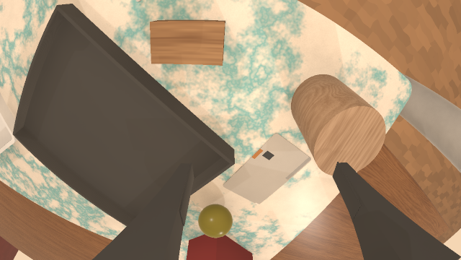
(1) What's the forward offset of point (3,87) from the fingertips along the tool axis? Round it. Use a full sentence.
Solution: Point (3,87) lies ahead of the gripper tips, along the gripper axis, by 8 centimeters.
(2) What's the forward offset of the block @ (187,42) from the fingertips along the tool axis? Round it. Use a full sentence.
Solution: The block @ (187,42) lies ahead of the gripper tips, along the gripper axis, by 6 centimeters.
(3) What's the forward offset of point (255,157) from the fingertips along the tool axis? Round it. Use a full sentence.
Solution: Point (255,157) lies ahead of the gripper tips, along the gripper axis, by 8 centimeters.
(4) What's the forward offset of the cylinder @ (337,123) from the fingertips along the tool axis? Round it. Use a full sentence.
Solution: The cylinder @ (337,123) lies ahead of the gripper tips, along the gripper axis, by 2 centimeters.
